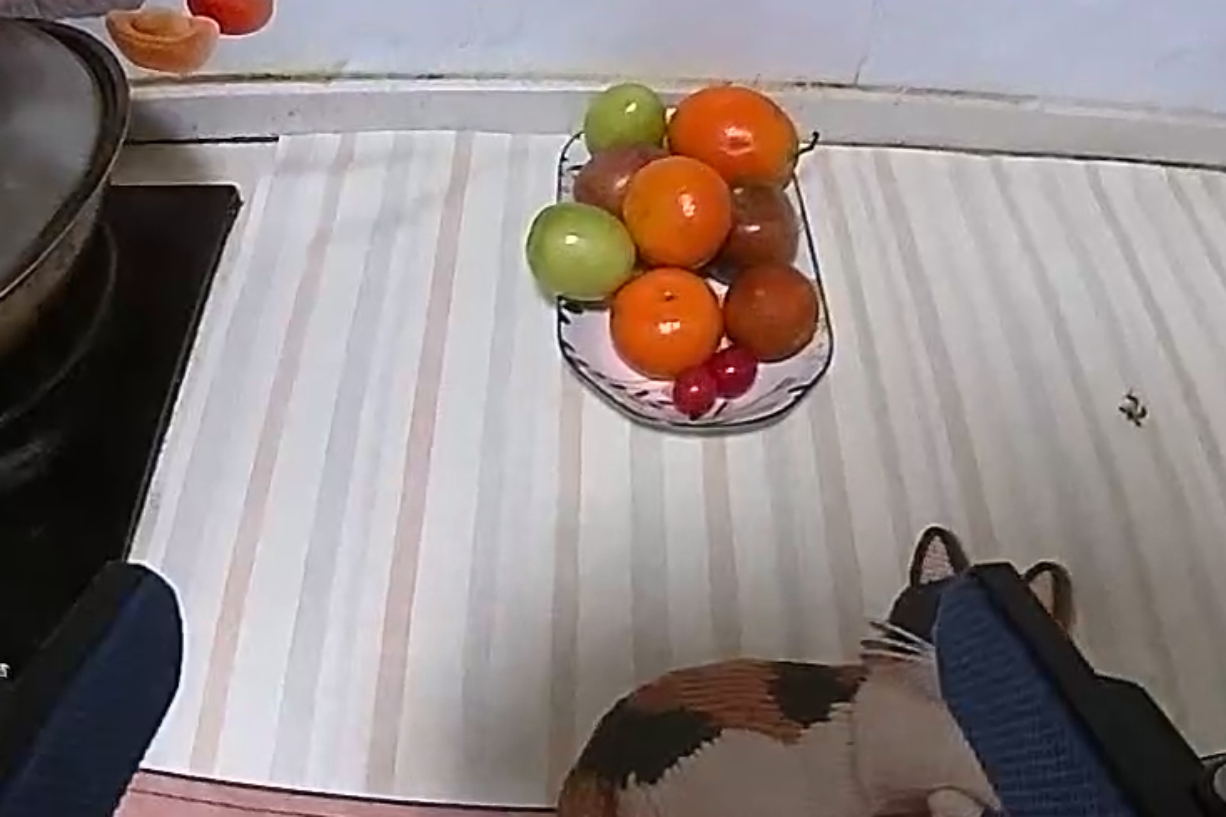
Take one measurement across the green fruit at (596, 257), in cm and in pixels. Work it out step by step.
Real size ≈ 6.2 cm
Edges: (526, 241), (635, 266)
Size in the image = sqrt((635 - 526)^2 + (266 - 241)^2) = 112 px
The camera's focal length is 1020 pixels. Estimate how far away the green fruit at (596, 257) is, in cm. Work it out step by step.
Depth = focal length * real size / size in the image = 1020 * 6.2 / 112 = 56.5 cm
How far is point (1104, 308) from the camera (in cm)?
62.6
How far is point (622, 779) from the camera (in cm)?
42.3
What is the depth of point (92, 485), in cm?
52.0
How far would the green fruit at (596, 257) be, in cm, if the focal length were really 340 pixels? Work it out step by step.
Depth = focal length * real size / size in the image = 340 * 6.2 / 112 = 18.8 cm
